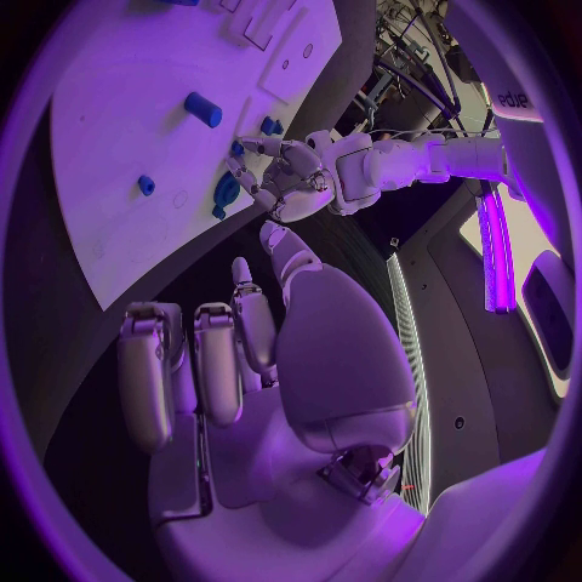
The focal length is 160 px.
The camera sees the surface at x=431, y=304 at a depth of 64.4 inches.
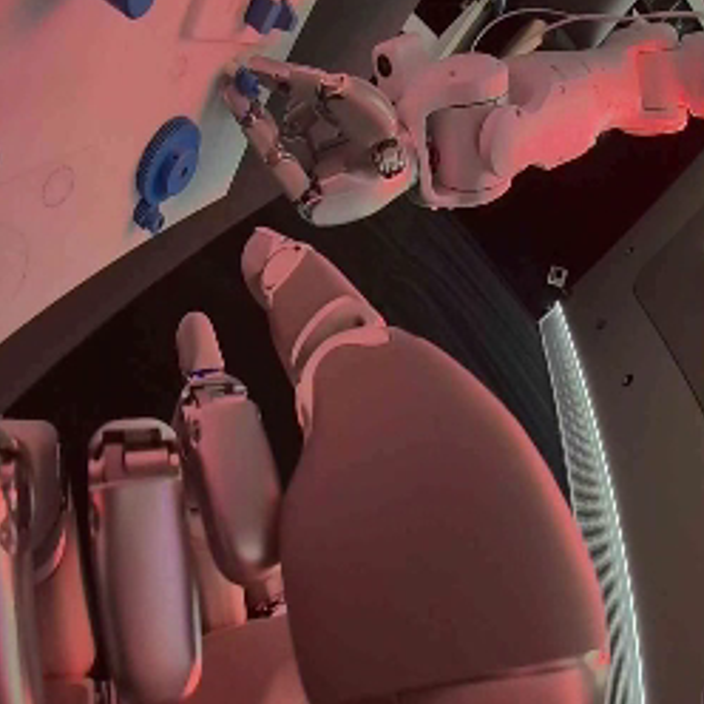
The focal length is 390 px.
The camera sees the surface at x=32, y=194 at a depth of 6.1 inches.
